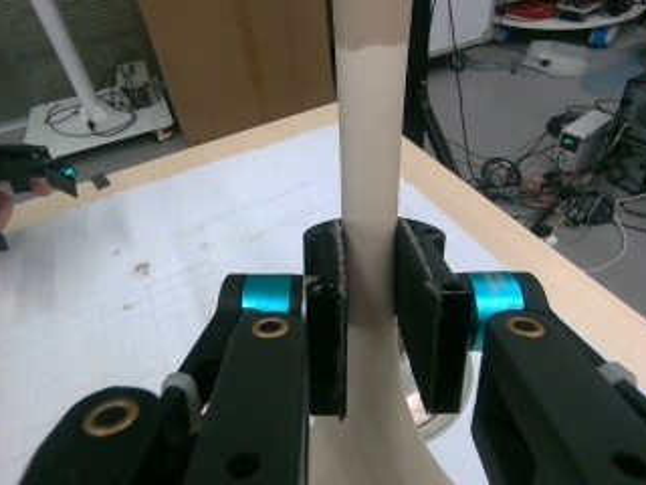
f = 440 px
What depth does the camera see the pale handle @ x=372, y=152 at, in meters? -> 0.097 meters
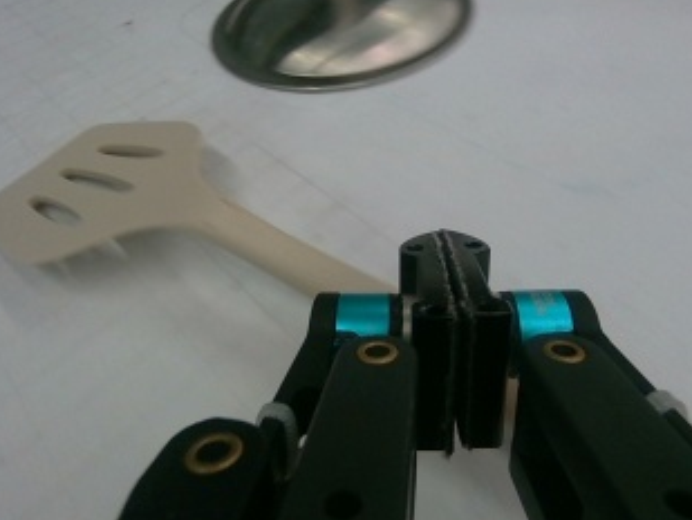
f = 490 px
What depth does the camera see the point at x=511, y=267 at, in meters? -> 0.156 meters
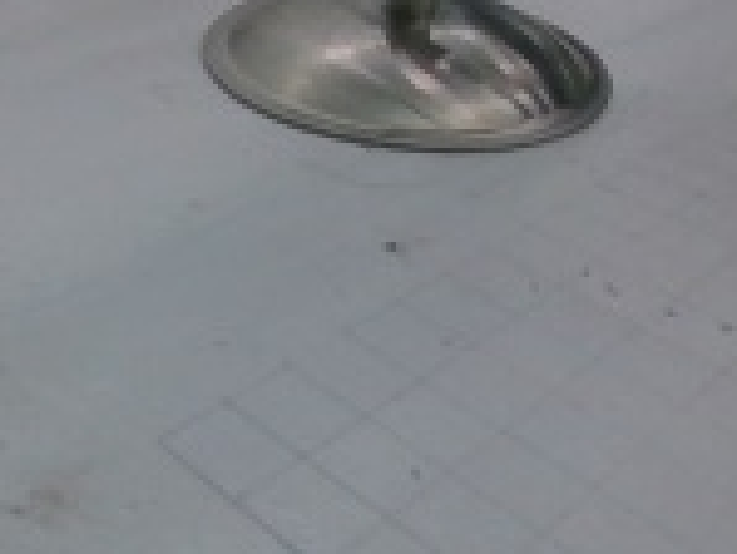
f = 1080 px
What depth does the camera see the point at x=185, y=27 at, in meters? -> 0.423 meters
